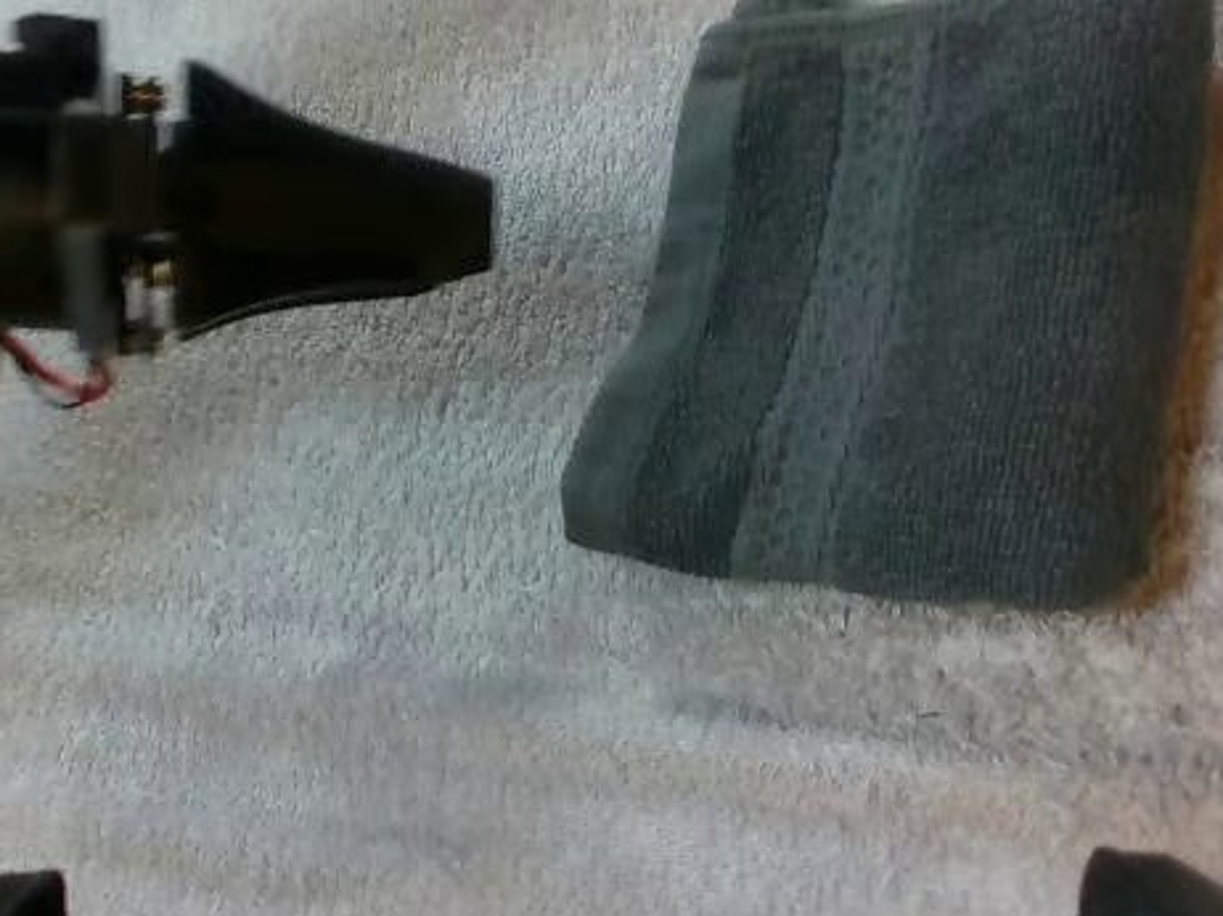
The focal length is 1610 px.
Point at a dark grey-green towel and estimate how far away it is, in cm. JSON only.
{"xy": [893, 377], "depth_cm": 37.3}
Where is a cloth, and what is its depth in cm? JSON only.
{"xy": [456, 824], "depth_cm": 42.1}
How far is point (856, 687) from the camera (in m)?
0.37
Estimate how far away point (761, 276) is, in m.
0.40
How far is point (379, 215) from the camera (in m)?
0.32
